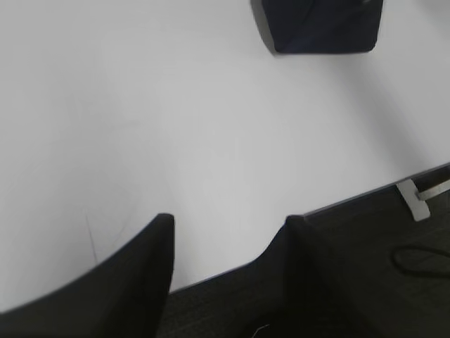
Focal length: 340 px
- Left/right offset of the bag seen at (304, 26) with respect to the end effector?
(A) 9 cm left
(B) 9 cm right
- (B) 9 cm right
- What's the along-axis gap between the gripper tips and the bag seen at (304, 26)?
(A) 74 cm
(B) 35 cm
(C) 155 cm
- (B) 35 cm
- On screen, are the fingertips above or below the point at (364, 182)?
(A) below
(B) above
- (A) below
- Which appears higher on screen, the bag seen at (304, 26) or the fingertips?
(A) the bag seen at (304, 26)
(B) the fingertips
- (A) the bag seen at (304, 26)
